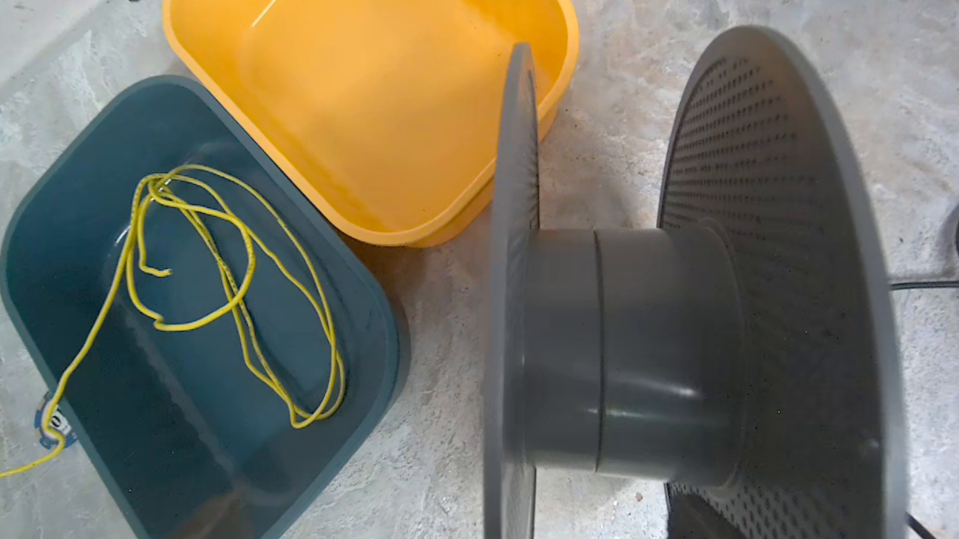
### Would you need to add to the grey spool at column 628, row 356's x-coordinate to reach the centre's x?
no

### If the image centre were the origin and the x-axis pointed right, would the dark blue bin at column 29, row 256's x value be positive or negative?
negative

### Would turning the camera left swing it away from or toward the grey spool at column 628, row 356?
away from

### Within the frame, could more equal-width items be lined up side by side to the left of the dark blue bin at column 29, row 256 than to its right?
no

